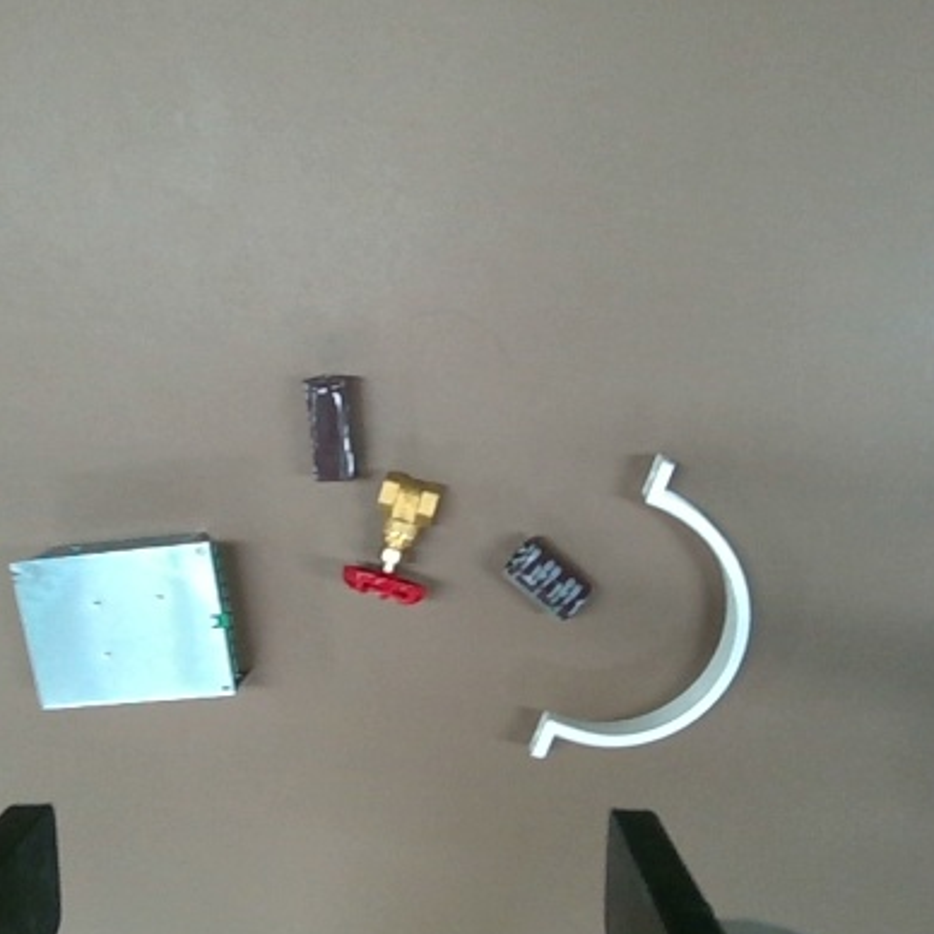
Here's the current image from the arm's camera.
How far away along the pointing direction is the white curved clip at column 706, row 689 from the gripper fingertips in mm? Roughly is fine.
393
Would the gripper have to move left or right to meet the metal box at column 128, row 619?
left
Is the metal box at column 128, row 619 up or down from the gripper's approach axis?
down
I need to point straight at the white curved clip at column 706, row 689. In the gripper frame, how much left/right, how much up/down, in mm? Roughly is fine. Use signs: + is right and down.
[200, 82]
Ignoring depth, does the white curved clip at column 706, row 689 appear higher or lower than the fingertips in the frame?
higher
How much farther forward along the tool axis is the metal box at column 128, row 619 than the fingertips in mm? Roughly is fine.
411
